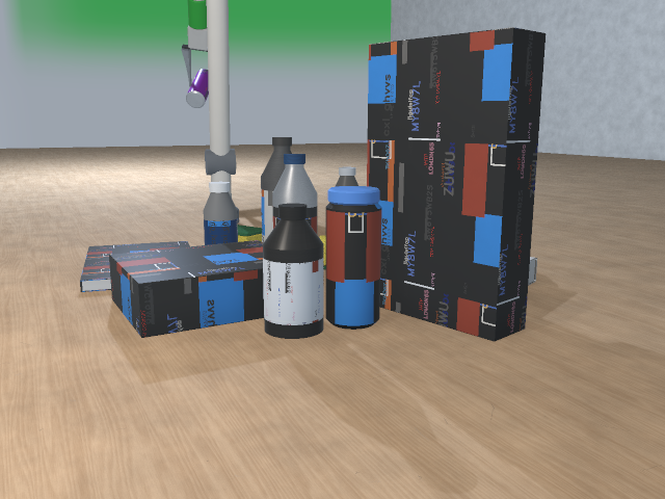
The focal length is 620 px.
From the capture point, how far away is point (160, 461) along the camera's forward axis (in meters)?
0.417

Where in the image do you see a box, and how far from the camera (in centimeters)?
(189, 286), 66.5 centimeters

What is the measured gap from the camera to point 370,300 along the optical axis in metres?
0.673

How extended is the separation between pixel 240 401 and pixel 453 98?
0.367m

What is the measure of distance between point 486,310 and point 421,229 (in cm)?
11.6

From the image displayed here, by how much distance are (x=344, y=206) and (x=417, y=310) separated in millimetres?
156

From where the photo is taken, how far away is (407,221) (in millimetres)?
707

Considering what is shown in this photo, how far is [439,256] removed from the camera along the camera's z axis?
0.681 metres

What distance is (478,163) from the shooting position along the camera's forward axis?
0.627 metres

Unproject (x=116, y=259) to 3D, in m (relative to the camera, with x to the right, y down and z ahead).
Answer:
(-0.259, 0.012, 0.747)

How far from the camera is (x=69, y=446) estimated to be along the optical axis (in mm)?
435

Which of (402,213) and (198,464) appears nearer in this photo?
(198,464)

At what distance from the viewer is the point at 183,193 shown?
1.895 metres

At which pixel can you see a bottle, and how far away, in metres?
(293, 277), 0.636 metres

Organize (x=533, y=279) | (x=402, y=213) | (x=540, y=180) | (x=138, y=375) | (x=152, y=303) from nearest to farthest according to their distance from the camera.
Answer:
(x=138, y=375)
(x=152, y=303)
(x=402, y=213)
(x=533, y=279)
(x=540, y=180)

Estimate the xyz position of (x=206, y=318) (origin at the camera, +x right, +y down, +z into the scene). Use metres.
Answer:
(-0.138, 0.076, 0.681)

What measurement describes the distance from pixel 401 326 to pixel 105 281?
0.407 meters

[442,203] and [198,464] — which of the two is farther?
[442,203]

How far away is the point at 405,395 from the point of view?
1.698 ft
